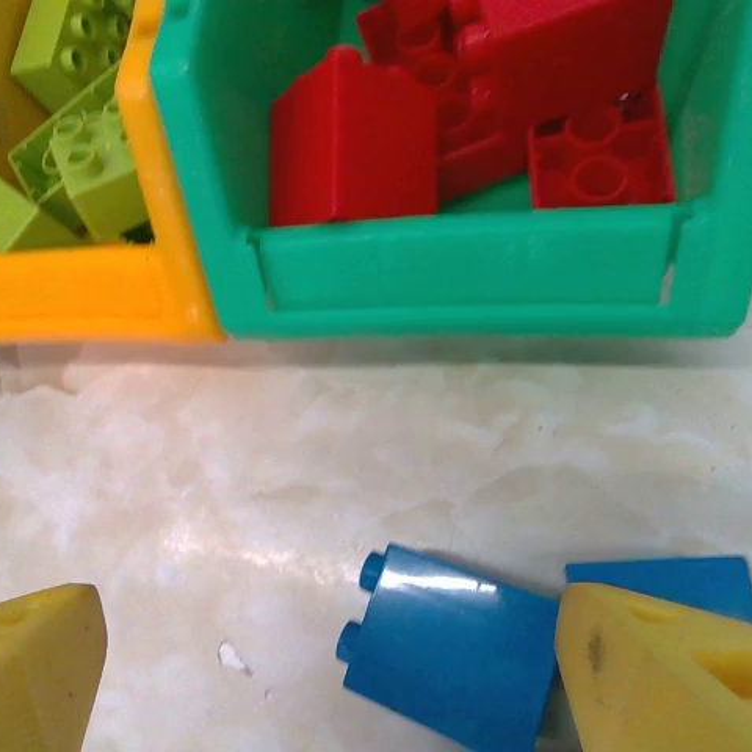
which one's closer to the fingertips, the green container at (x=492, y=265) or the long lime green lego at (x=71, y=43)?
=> the green container
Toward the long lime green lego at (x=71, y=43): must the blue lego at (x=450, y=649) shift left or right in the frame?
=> left
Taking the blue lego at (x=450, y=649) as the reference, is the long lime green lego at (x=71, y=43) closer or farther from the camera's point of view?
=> farther
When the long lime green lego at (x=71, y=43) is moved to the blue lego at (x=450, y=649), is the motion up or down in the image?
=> down
